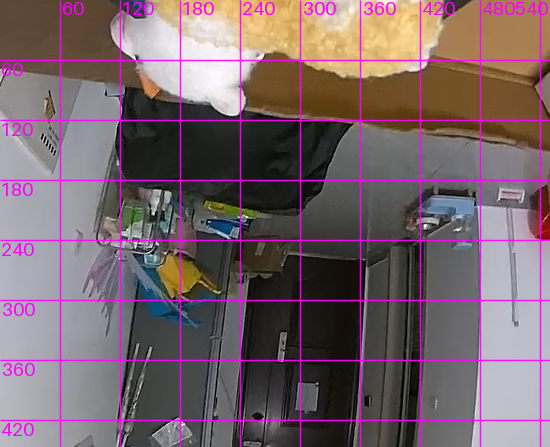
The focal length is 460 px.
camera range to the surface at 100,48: 13.9 inches
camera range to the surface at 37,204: 46.9 inches
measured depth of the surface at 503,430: 89.1 inches
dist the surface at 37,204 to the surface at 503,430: 102.5 inches
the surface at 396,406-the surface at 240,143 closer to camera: The surface at 240,143
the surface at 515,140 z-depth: 12.2 inches
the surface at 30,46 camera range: 14.1 inches
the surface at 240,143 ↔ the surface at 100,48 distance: 28.2 inches
